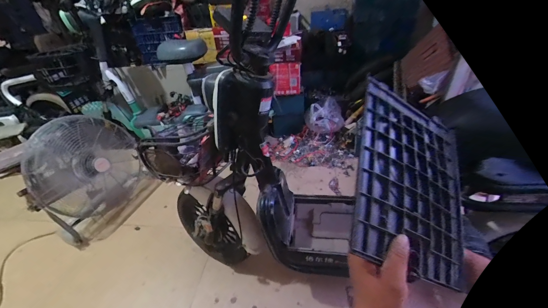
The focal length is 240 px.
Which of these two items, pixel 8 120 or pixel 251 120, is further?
pixel 8 120

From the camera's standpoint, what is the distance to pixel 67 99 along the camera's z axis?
1585 millimetres

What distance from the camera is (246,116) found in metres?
0.581

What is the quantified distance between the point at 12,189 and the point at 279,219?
5.932 ft

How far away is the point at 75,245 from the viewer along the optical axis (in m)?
1.119

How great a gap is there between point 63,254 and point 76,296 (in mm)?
244

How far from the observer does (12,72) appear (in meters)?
1.627

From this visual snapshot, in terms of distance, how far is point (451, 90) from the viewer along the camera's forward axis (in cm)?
131.1

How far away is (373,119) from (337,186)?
1.024m

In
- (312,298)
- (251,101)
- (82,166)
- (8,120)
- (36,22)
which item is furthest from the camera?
(8,120)

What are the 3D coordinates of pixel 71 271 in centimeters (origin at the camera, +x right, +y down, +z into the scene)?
(-86.1, 50.0, 100.7)

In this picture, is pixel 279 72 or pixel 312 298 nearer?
pixel 312 298

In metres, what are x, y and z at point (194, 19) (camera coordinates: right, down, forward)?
(-0.518, -0.877, 1.545)

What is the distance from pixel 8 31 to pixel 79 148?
1.217 metres

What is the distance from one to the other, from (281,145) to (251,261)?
867mm

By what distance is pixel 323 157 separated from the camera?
1.588m

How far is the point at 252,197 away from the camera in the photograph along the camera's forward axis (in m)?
1.318

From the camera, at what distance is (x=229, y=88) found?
1.792 feet

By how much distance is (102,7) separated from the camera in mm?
1438

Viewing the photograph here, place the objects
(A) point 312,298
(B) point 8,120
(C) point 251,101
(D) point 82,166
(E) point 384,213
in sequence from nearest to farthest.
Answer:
(E) point 384,213 < (C) point 251,101 < (A) point 312,298 < (D) point 82,166 < (B) point 8,120

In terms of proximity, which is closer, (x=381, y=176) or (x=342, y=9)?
(x=381, y=176)

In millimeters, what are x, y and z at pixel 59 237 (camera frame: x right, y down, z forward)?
(-1026, 399, 1133)

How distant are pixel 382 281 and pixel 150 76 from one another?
1.849m
